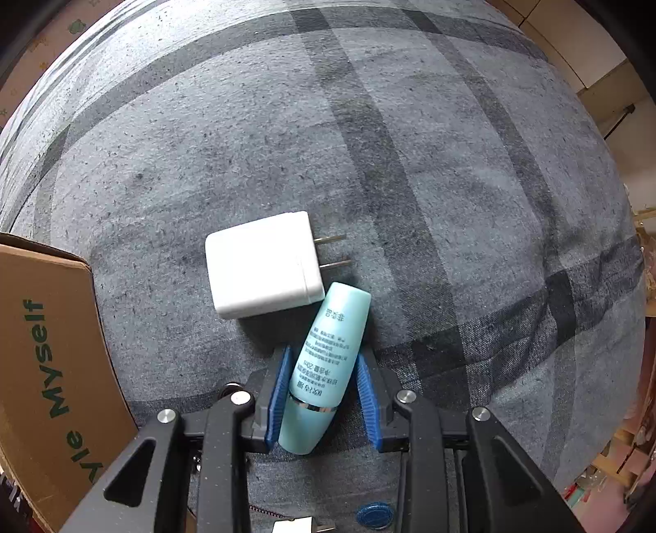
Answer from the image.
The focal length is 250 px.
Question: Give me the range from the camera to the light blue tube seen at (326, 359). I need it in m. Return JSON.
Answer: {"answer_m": 0.102}

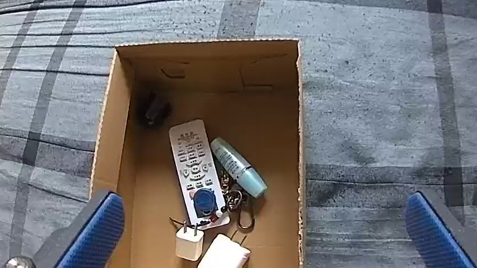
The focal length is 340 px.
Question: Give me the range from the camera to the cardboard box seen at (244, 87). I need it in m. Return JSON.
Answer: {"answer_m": 0.452}

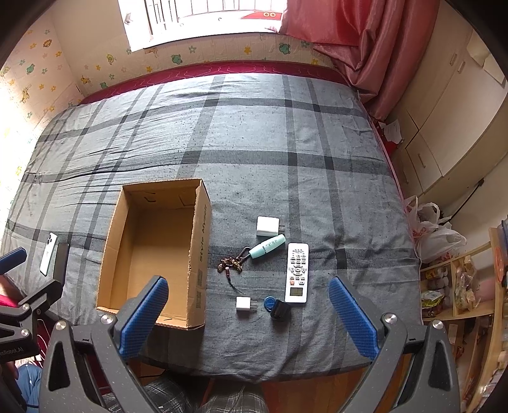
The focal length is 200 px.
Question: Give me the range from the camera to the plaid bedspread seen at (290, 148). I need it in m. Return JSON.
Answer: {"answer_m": 0.569}

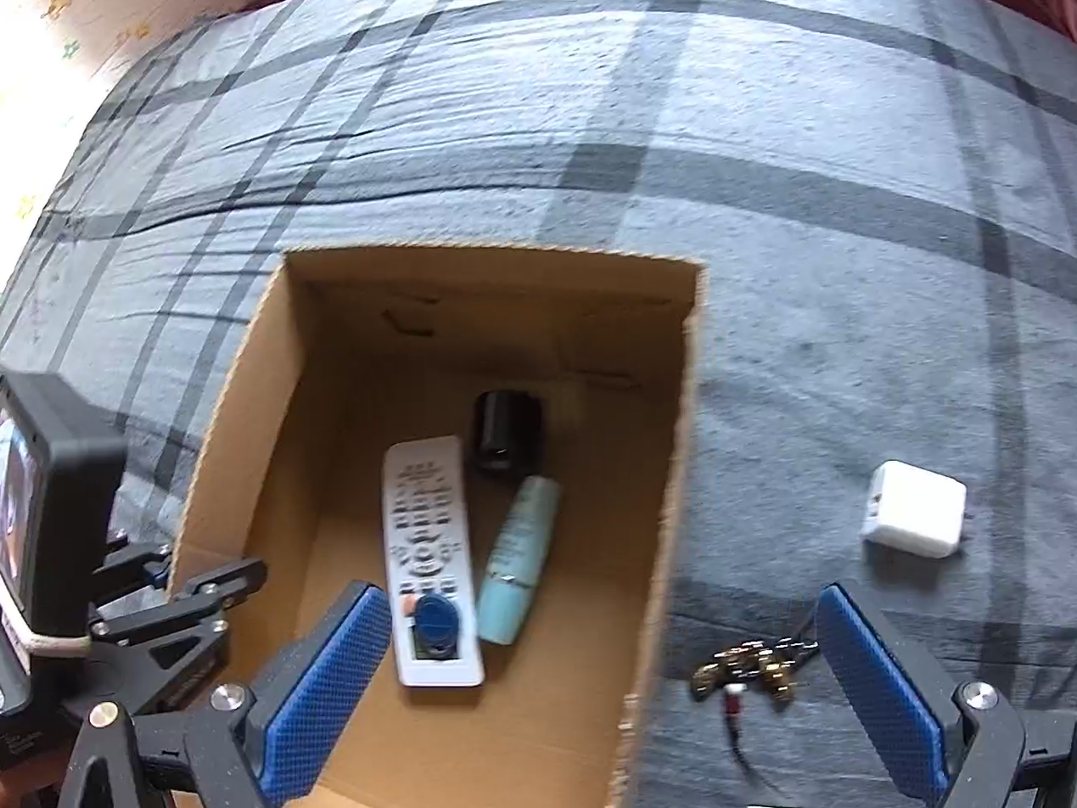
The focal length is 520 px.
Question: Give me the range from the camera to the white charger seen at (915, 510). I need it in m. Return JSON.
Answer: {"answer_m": 0.236}

